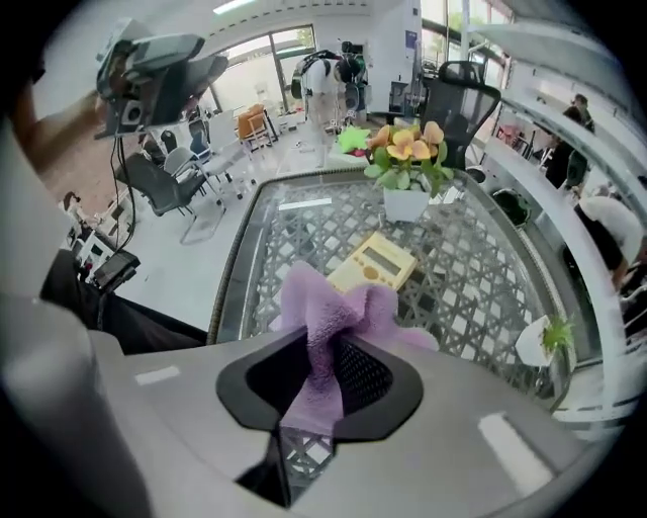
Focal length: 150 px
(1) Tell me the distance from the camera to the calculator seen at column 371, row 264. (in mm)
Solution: 197 millimetres
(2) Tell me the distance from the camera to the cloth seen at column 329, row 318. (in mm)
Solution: 94 millimetres
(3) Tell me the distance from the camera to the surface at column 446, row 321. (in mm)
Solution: 168 millimetres
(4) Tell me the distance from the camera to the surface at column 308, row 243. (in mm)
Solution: 264 millimetres
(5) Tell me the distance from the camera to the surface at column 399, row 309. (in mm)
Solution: 188 millimetres
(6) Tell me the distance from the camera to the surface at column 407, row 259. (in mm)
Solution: 194 millimetres
